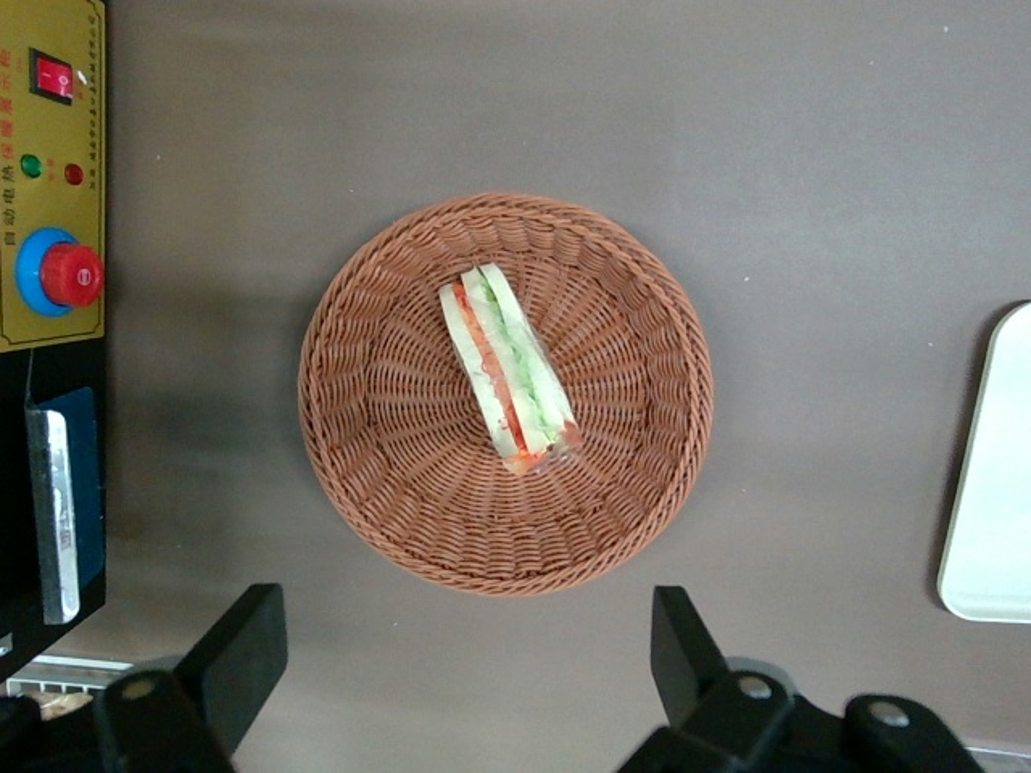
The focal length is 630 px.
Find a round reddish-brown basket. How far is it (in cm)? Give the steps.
Position in the image: (371, 466)
Edges: (298, 394), (712, 394)
Size in pixels = 712 - 298 = 414 px
Actual size: about 29.1 cm
Depth = focal length * actual size / size in pixels = 630 * 29.1 / 414 = 44.3 cm
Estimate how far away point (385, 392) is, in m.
0.49
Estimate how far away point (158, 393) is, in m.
0.51
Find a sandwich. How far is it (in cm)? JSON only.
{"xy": [508, 371], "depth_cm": 40.8}
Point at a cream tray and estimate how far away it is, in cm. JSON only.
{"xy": [989, 500], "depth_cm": 49.5}
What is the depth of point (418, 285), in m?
0.46
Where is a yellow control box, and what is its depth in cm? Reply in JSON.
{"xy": [50, 177], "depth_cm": 40.2}
